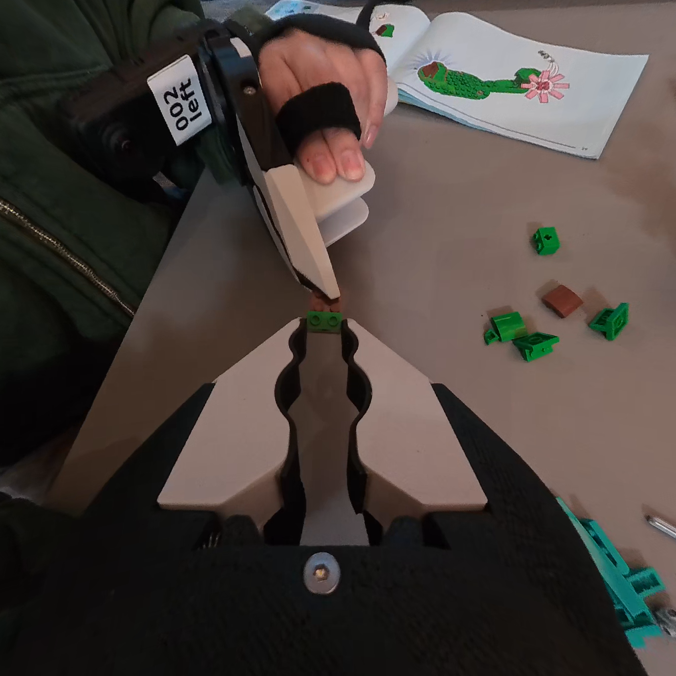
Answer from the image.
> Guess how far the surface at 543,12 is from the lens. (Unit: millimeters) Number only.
335
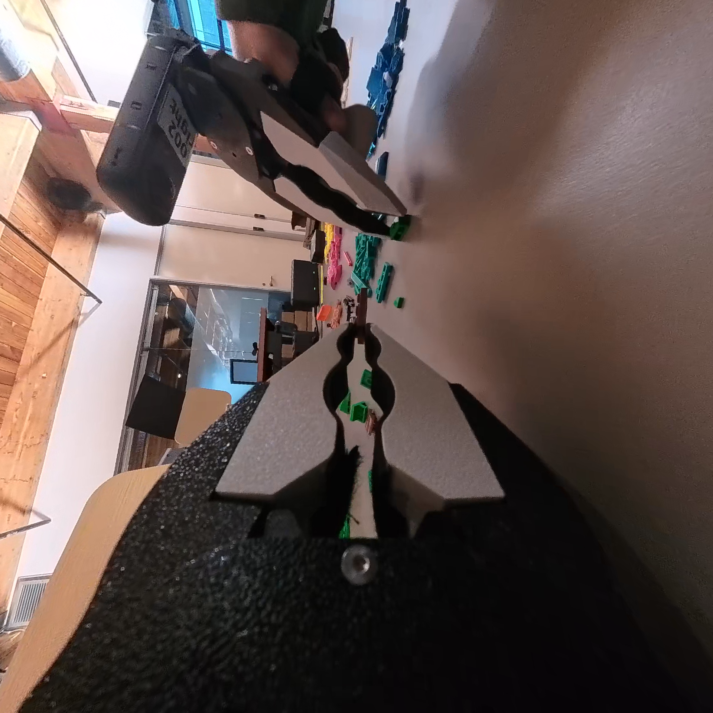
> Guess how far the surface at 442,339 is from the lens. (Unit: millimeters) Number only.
155
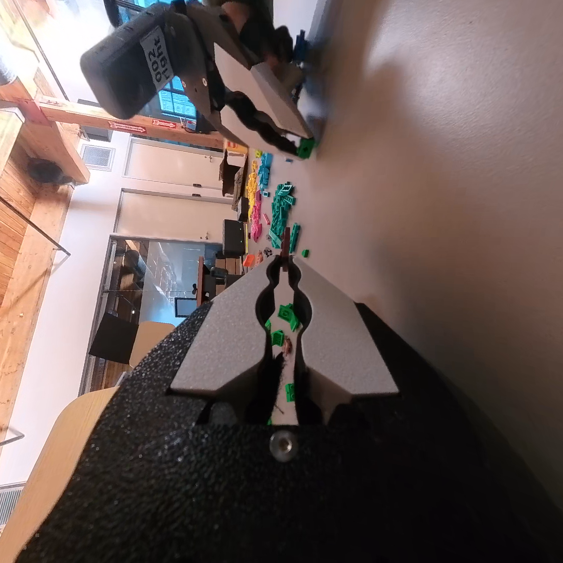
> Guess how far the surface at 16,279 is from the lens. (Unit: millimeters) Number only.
3252
